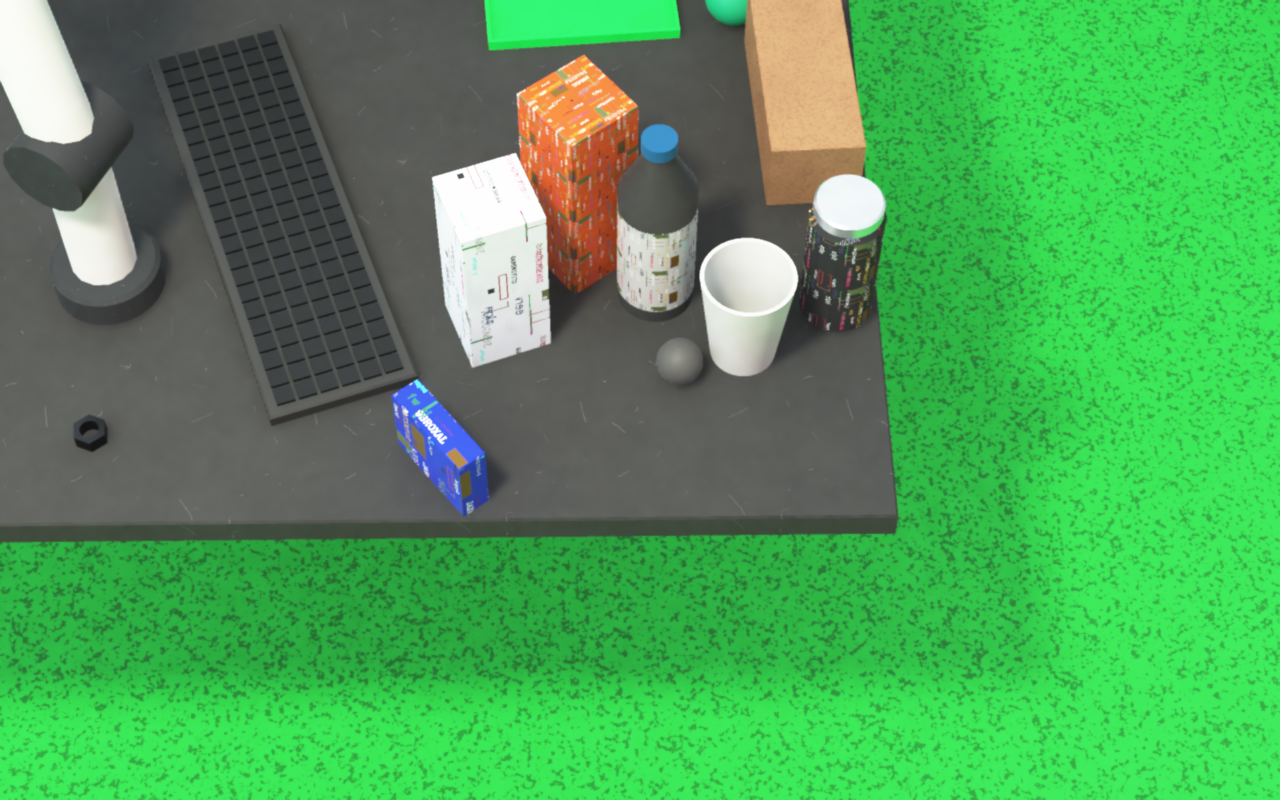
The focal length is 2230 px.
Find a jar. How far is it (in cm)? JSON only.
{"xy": [842, 253], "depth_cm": 184.4}
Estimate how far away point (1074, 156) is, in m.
2.949
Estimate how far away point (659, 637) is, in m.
2.542
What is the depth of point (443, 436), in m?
1.789
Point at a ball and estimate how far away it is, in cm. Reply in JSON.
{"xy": [679, 361], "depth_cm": 187.9}
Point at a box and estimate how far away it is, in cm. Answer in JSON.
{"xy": [493, 259], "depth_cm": 180.5}
